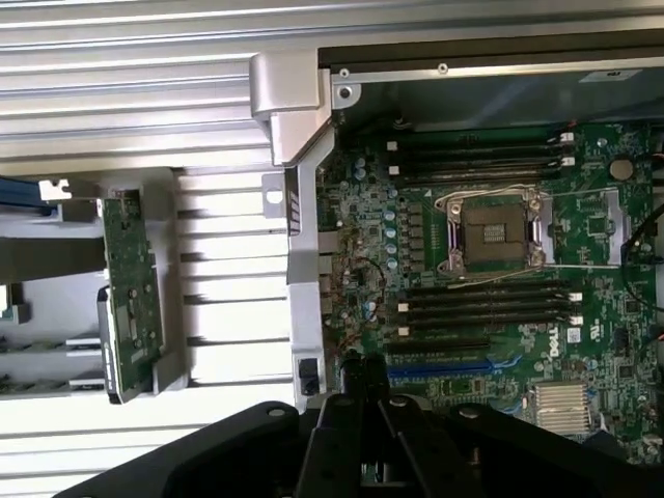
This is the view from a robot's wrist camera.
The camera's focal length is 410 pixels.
1. Between the surface at 520,57 and the surface at 108,465, which is further from where the shot was taken?
The surface at 108,465.
2. Quick one: depth of the surface at 616,322?
About 35.8 centimetres.
3. How far is the surface at 386,22 from me, looking through this camera?
About 36.4 centimetres.
